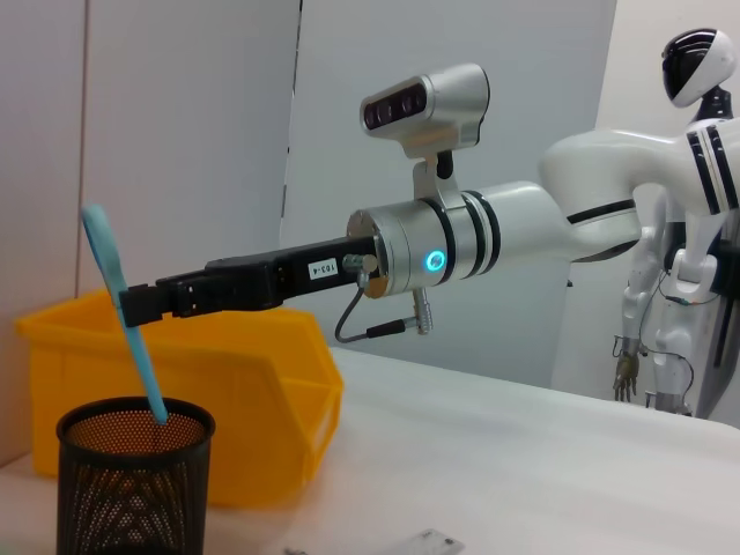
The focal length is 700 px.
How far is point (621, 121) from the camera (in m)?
2.447
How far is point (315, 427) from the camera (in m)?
0.521
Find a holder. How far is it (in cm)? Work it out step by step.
Position in the image: (133, 487)
Opposite edges: (58, 475), (208, 475)
Span in the image = 208 - 58 = 150 px
Real span ≈ 7.5 cm
Distance from the camera = focal length * real span / span in the image = 700 * 7.5 / 150 = 35.0 cm
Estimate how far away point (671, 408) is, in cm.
180.9
